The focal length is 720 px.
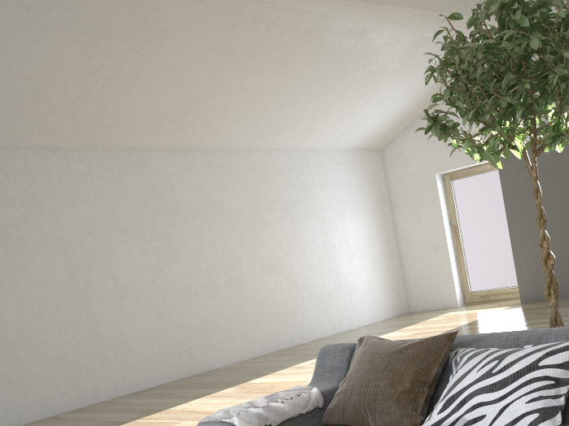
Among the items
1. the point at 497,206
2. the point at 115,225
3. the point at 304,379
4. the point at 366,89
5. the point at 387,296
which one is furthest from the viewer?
the point at 387,296

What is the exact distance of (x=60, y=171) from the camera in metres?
8.19

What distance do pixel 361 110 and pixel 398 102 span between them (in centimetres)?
66

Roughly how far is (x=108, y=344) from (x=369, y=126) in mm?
5175

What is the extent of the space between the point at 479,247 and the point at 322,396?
8780 millimetres

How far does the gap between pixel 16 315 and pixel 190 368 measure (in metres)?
2.14

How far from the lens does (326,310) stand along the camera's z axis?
1056cm

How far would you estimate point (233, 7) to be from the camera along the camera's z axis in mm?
7301

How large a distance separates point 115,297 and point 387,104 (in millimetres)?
4831

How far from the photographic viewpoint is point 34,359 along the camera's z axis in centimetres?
758

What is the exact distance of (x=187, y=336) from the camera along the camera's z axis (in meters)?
8.86

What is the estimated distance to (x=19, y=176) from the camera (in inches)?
310

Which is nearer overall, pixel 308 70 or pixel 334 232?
pixel 308 70

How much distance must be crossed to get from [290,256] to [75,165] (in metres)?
3.24

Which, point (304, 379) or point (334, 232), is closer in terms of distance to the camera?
point (304, 379)

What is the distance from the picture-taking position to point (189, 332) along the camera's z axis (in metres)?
8.89

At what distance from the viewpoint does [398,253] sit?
471 inches

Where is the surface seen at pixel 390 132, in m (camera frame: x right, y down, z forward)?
(1.69, -1.29, 11.62)

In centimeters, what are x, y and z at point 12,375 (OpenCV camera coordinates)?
(-267, 162, 741)

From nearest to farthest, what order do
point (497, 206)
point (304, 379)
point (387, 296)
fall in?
point (304, 379), point (497, 206), point (387, 296)

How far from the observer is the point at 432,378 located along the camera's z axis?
2496 mm

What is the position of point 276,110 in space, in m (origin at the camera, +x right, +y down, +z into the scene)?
(-0.09, -1.29, 9.47)

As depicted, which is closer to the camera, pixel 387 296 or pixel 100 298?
pixel 100 298
